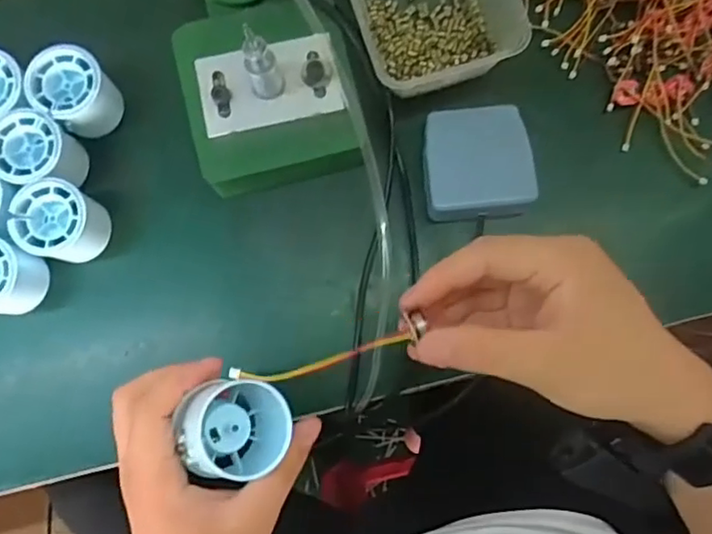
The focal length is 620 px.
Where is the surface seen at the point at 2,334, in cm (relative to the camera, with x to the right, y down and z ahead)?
(-27.5, 5.2, 48.2)

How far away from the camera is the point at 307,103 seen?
0.443 meters

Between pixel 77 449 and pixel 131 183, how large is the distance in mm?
209

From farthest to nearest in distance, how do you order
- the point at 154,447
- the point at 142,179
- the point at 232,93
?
the point at 142,179, the point at 232,93, the point at 154,447

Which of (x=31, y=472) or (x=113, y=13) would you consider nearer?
(x=31, y=472)

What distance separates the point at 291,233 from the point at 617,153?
266 mm

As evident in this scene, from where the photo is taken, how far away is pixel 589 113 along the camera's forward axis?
49.1 cm

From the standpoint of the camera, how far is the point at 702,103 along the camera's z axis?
504mm

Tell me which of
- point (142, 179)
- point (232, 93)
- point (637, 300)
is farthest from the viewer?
point (142, 179)

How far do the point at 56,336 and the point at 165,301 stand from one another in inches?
3.41

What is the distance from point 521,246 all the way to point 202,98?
26.1 centimetres

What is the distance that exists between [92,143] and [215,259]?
0.135 meters

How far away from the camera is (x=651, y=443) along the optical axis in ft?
1.059

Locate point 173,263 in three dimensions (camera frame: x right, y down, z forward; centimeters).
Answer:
(-14.5, -0.3, 49.4)

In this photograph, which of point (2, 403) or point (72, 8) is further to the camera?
point (72, 8)

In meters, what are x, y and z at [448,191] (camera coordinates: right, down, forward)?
(0.069, -0.056, 0.461)

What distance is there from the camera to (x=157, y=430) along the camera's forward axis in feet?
1.076

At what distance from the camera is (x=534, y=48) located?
49.0cm

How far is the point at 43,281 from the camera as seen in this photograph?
1.579ft

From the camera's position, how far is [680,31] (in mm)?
482

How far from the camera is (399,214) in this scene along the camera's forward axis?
476mm

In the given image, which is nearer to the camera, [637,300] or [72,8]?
[637,300]

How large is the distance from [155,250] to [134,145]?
0.085 meters
